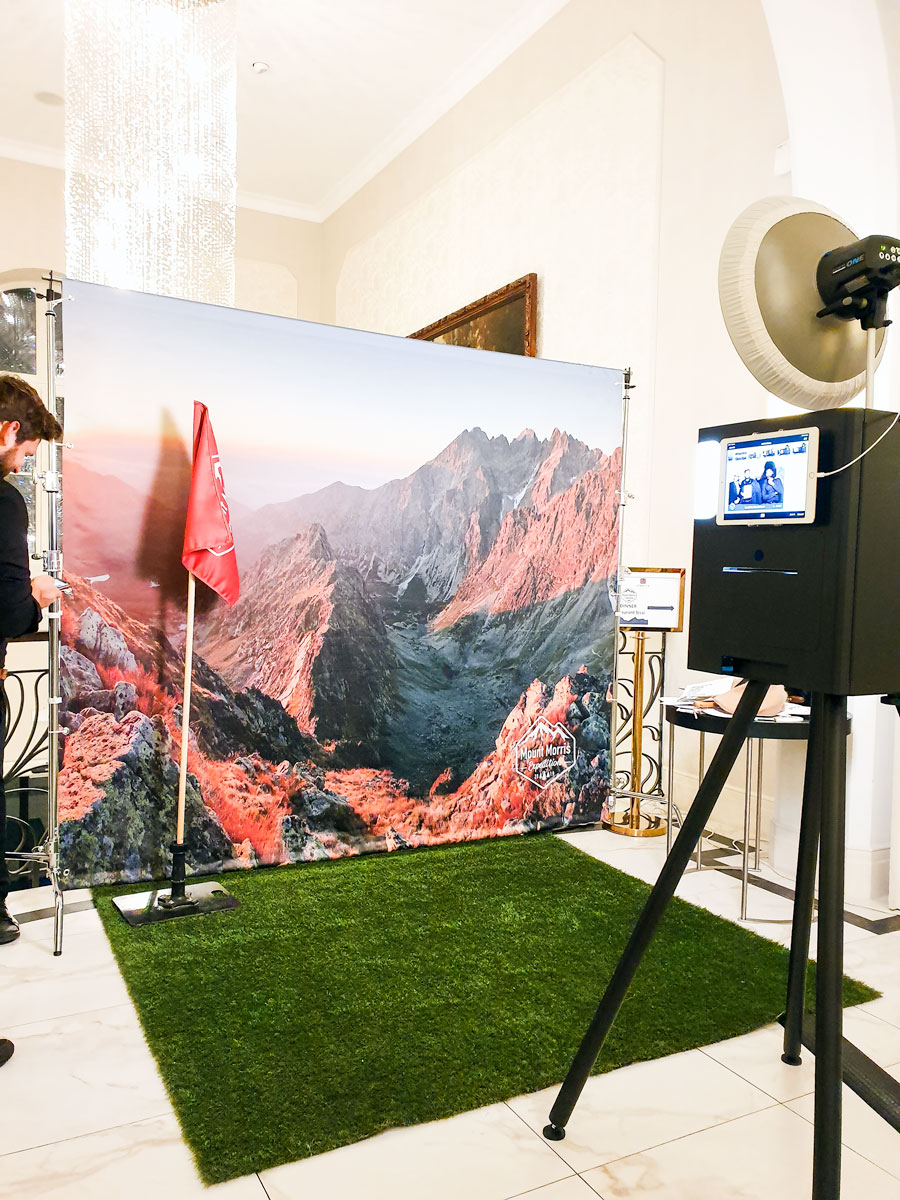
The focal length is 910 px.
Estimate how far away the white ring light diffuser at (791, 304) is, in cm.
149.8
